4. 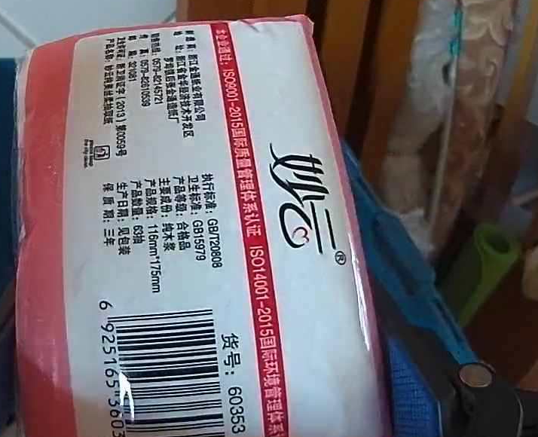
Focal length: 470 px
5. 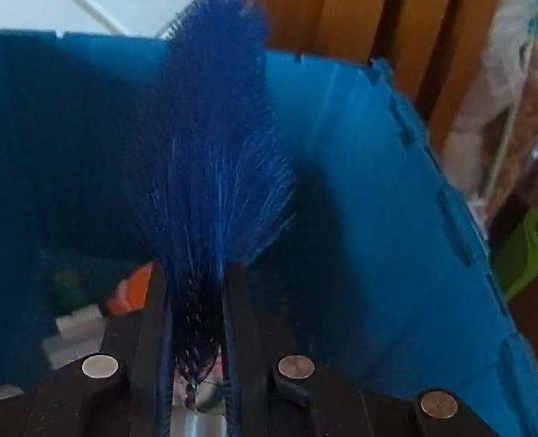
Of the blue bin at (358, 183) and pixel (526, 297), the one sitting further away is pixel (526, 297).
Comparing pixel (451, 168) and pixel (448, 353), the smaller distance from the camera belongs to pixel (448, 353).
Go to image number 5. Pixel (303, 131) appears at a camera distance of 0.451 meters.
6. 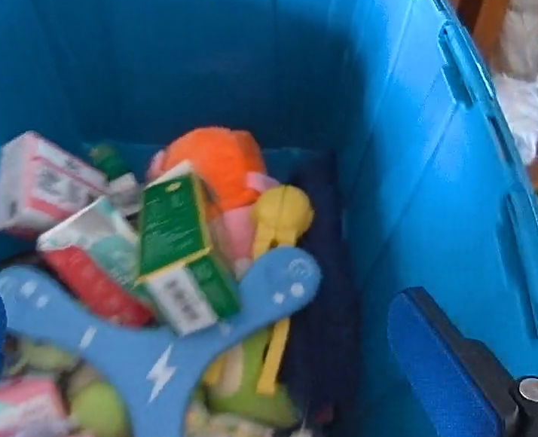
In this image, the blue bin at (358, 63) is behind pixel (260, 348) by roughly 0.095 meters.
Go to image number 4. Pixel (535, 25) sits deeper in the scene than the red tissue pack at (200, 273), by 0.849 meters.
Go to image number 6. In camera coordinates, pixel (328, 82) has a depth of 0.484 meters.
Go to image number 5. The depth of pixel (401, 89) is 0.764 meters.
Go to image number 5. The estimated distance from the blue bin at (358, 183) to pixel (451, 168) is 0.628 meters.
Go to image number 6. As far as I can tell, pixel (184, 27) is 0.424 meters from the camera.
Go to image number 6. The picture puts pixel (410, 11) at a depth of 0.295 meters.
